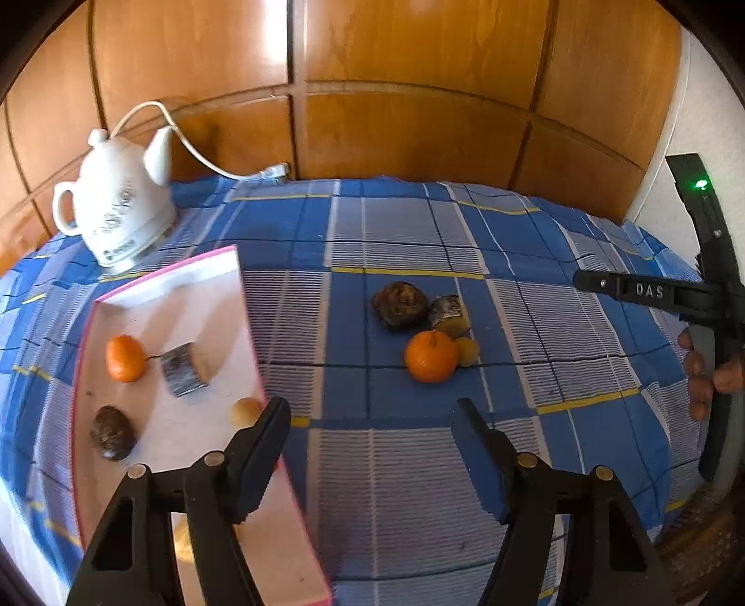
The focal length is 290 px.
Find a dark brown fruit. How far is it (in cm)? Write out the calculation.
Position in the image: (402, 306)
Endpoints: (378, 316), (423, 293)
Size in the image = sqrt((423 - 378)^2 + (316 - 293)^2) = 51 px
Actual size: about 4.4 cm
Depth = focal length * actual size / size in the image = 290 * 4.4 / 51 = 25.0 cm
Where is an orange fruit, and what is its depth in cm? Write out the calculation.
Position in the image: (430, 356)
Endpoints: (404, 356), (458, 356)
Size in the image = 458 - 404 = 54 px
Actual size: about 3.9 cm
Depth = focal length * actual size / size in the image = 290 * 3.9 / 54 = 20.9 cm
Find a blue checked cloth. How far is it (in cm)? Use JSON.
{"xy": [580, 377], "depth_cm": 22.1}
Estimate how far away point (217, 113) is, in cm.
30.9
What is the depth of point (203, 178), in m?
0.40
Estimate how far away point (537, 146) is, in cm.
37.7
